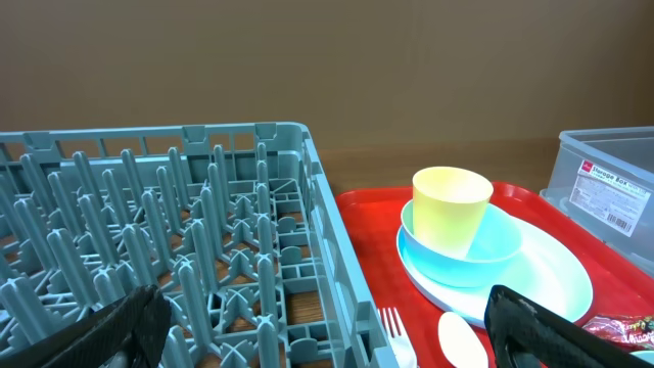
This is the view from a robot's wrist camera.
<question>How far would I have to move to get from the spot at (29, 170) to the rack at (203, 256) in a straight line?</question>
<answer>10.6 inches</answer>
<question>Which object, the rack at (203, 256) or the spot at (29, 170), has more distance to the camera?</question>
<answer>the spot at (29, 170)</answer>
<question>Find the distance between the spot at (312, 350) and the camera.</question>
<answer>10.1 inches</answer>
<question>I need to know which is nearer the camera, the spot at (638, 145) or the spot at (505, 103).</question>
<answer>the spot at (638, 145)</answer>
